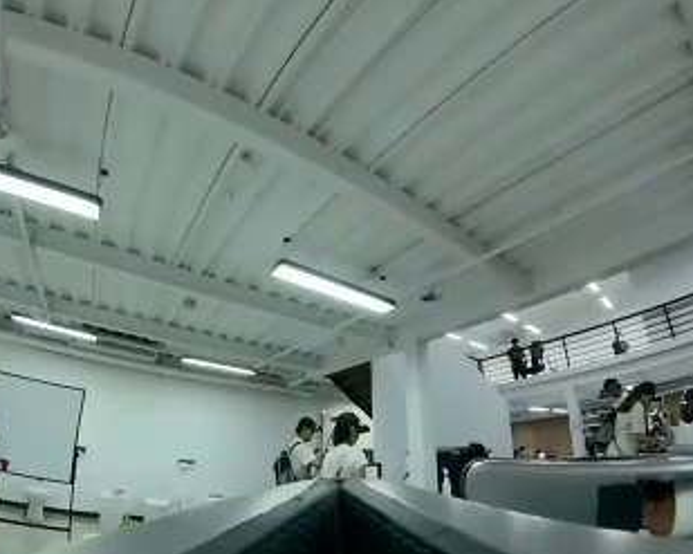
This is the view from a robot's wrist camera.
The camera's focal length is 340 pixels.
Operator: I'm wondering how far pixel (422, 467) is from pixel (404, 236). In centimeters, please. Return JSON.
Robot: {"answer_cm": 270.6}
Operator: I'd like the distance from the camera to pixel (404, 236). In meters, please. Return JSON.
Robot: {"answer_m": 2.772}
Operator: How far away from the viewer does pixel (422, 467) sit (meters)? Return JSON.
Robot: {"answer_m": 3.548}
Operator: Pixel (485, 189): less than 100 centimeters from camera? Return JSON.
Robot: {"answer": false}
